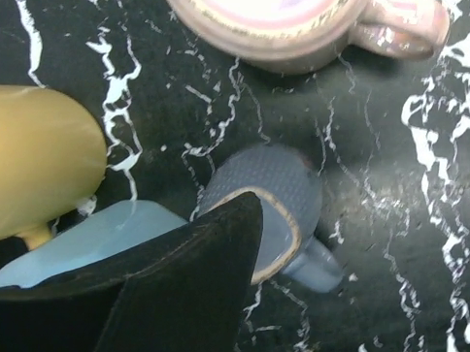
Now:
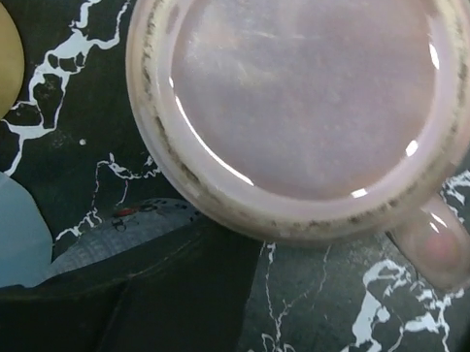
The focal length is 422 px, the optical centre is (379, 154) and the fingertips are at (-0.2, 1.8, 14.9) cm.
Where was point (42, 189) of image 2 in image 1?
[161, 195]
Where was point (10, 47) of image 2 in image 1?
[80, 115]
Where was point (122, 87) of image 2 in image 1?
[163, 93]
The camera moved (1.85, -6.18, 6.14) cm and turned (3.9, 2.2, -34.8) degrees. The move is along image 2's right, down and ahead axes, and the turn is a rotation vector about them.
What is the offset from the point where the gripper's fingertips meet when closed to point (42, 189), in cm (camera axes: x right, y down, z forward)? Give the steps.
Match in image 1: (161, 195)
Lens distortion: small
Corrected for the turn = (161, 195) rotated by (-3.9, -2.2, 34.8) degrees = (149, 84)
Parallax in x = 149 - 42 = 107 px
Pixels from centre = 149 - 379 = -230 px
Depth = (focal length * move right - pixels from centre * move ahead) / parallax = (422 * 1.85 - (-230) * 6.14) / 107 = (780.7 - (-1412.2)) / 107 = 2192.9 / 107 = 20.5 cm
Right of the camera ~ -16.7 cm
Down from the camera ~ 1.7 cm
Offset = (right, down, depth) - fingertips = (-16.7, 1.7, 20.5) - (-0.2, 1.8, 14.9) = (-16.5, -0.1, 5.6) cm
Between the fingers? no
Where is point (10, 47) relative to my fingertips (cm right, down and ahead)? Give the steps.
Match in image 1: (80, 115)
Lens distortion: small
Corrected for the turn = (80, 115) rotated by (-3.9, -2.2, 34.8) degrees = (130, -28)
Parallax in x = 130 - 10 = 120 px
Pixels from centre = 130 - 379 = -249 px
Depth = (focal length * move right - pixels from centre * move ahead) / parallax = (422 * 1.85 - (-249) * 6.14) / 120 = (780.7 - (-1528.86)) / 120 = 2309.56 / 120 = 19.2 cm
Right of the camera ~ -17.1 cm
Down from the camera ~ -5.0 cm
Offset = (right, down, depth) - fingertips = (-17.1, -5.0, 19.2) - (-0.2, 1.8, 14.9) = (-16.9, -6.8, 4.3) cm
Between the fingers? no
